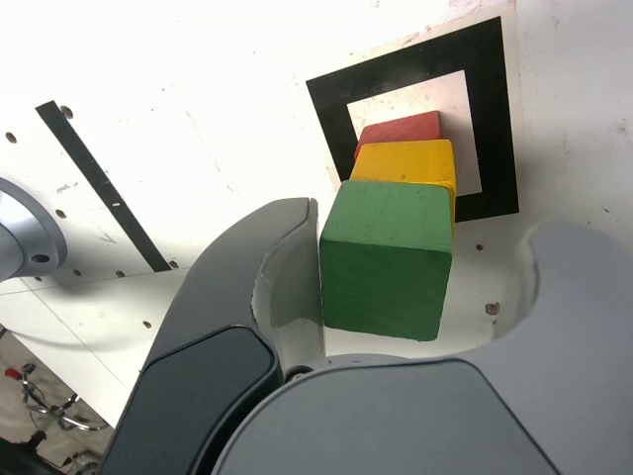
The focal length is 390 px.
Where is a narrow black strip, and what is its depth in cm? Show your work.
Position in the image: (95, 177)
Edge pixels: (44, 104), (162, 270)
Span in pixels = sqrt((162 - 44)**2 + (270 - 104)**2) = 204 px
Real span ~ 14.8 cm
Distance from the camera = focal length * real span / span in pixels = 390 * 14.8 / 204 = 28.3 cm
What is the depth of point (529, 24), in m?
0.17
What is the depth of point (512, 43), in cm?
17.7
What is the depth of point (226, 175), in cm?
25.8
